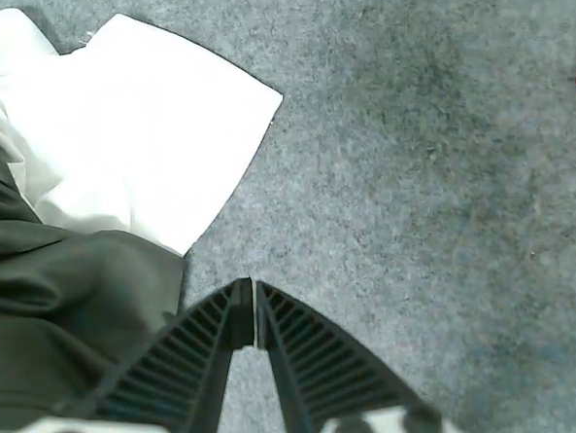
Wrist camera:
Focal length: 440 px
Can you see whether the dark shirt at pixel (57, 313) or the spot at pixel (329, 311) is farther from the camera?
The spot at pixel (329, 311).
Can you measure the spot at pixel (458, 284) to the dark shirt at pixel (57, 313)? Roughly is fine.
21 cm.
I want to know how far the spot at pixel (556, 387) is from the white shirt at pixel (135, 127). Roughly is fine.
28 cm.
